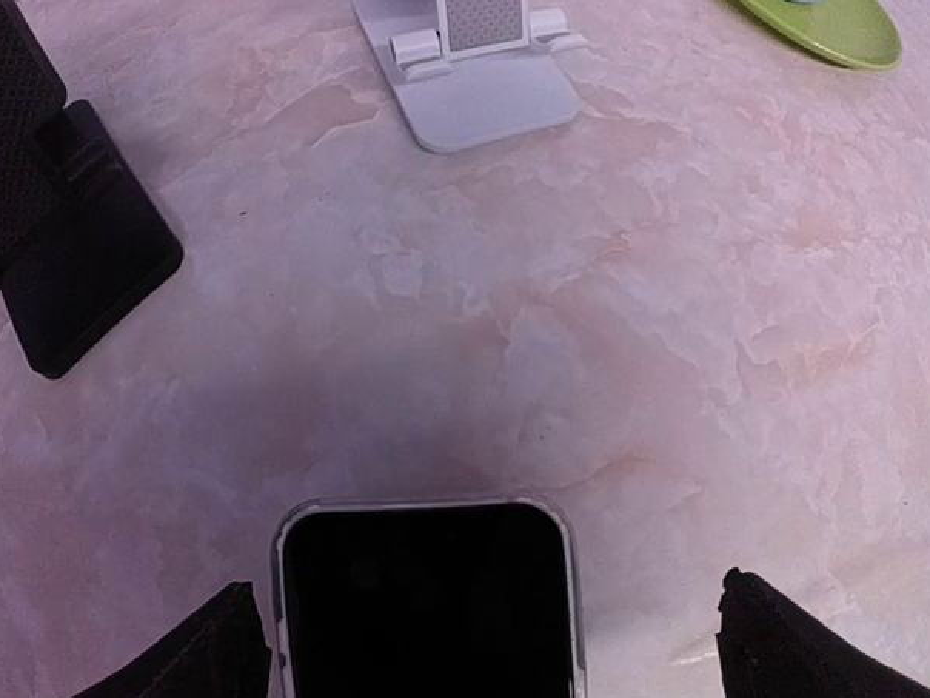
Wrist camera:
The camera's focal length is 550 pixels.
Is the white folding phone stand at (x=461, y=45) beyond where the jaws end up after a 3 in advance along their pointing direction?
Answer:
Yep.
how much distance between gripper fingers and the black folding phone stand at (x=85, y=245)
(in inches) Roughly is fine. Tell me briefly.
Answer:
About 7 in from the black folding phone stand at (x=85, y=245).
In the wrist camera's image, what's the vertical gap between the white folding phone stand at (x=461, y=45) and the gripper's pointing direction, in inches? Roughly is fine. Answer in a sentence.
Answer:
Go 4 in up.
